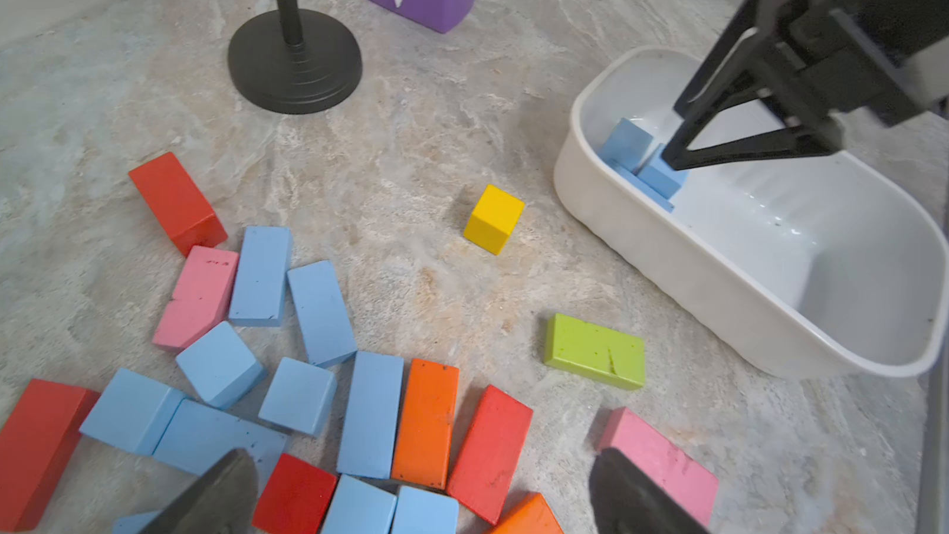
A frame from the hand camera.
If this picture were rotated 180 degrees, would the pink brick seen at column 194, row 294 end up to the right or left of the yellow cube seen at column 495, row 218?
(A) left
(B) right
B

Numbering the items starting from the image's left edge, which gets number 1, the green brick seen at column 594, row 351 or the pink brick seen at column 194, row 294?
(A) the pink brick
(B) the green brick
A

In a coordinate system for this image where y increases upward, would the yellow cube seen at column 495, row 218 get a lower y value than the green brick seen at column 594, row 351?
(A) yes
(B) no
B

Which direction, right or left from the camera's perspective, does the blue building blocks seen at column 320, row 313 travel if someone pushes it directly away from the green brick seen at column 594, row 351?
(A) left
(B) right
A

